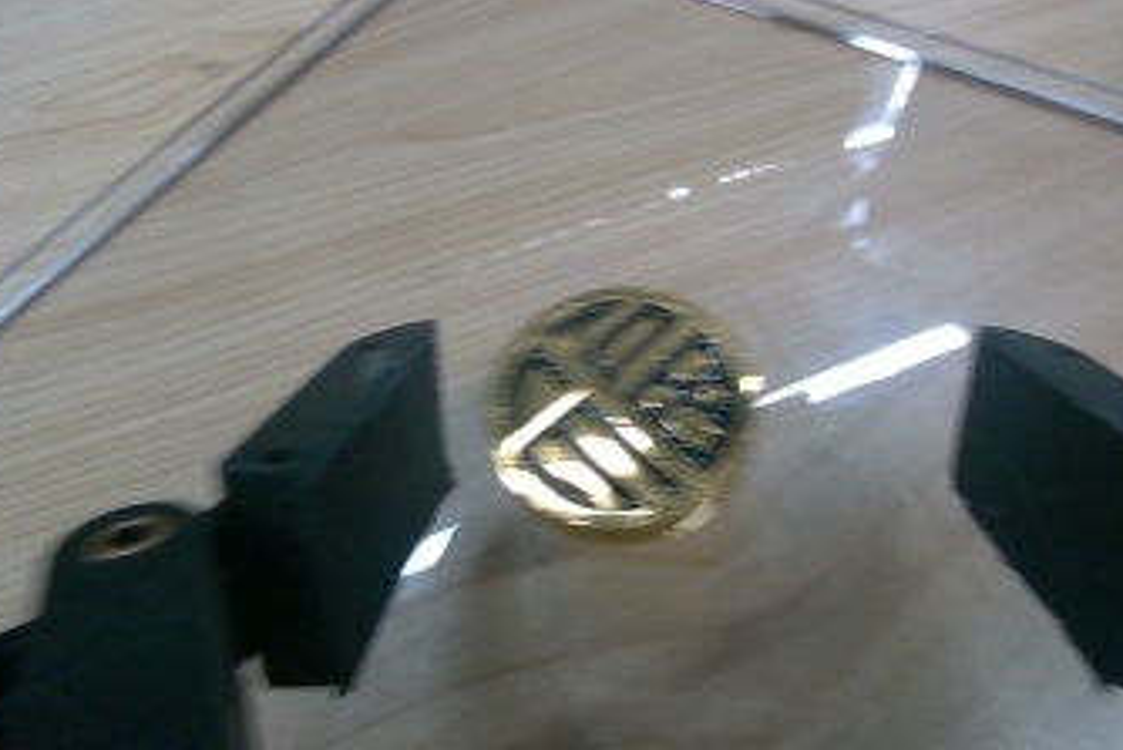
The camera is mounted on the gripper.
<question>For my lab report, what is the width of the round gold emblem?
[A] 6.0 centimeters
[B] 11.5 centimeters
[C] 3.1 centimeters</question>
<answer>[C] 3.1 centimeters</answer>
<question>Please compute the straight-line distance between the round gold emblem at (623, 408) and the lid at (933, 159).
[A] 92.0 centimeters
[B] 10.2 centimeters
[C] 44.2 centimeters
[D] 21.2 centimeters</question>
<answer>[B] 10.2 centimeters</answer>
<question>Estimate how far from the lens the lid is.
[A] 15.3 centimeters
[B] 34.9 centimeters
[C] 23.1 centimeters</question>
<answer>[A] 15.3 centimeters</answer>
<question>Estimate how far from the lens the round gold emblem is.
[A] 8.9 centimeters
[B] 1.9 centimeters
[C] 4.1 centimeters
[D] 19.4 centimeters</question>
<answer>[A] 8.9 centimeters</answer>
